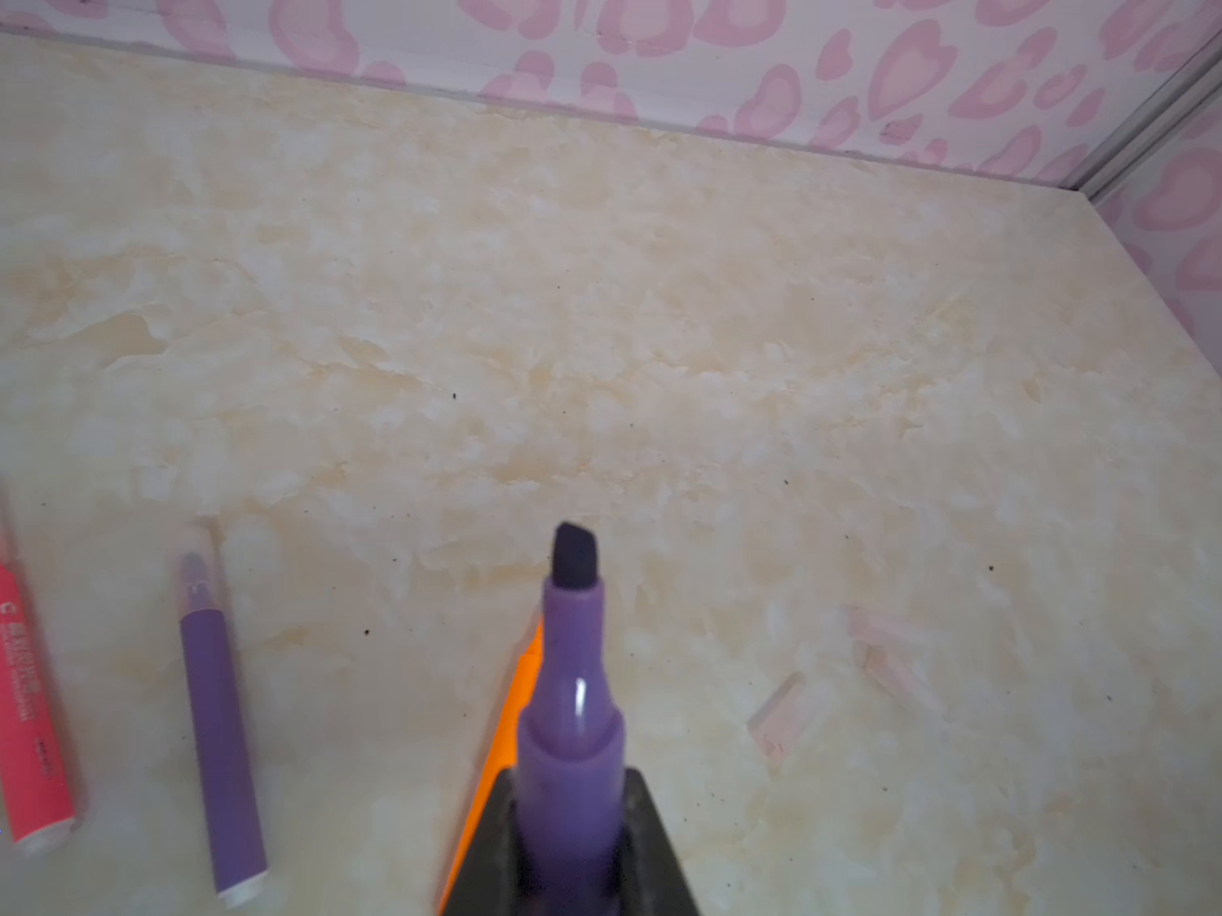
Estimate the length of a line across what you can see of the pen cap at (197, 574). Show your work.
Real span ≈ 3.8 cm
Endpoints: (190, 522), (202, 610)
Span in pixels = sqrt((202 - 190)^2 + (610 - 522)^2) = 89 px
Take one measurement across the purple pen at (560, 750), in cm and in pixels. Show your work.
Real span ≈ 1.4 cm
Endpoints: (516, 749), (622, 752)
Span in pixels = sqrt((622 - 516)^2 + (752 - 749)^2) = 106 px
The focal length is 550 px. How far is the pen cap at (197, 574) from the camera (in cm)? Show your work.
Depth = focal length * real span / span in pixels = 550 * 3.8 / 89 = 23.5 cm
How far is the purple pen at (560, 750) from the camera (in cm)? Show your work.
Depth = focal length * real span / span in pixels = 550 * 1.4 / 106 = 7.3 cm
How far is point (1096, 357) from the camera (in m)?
0.459
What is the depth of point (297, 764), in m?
0.214
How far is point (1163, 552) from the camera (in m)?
0.376
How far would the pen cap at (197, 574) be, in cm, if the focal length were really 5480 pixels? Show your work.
Depth = focal length * real span / span in pixels = 5480 * 3.8 / 89 = 234.0 cm
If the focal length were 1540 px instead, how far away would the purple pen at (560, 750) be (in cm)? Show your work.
Depth = focal length * real span / span in pixels = 1540 * 1.4 / 106 = 20.3 cm
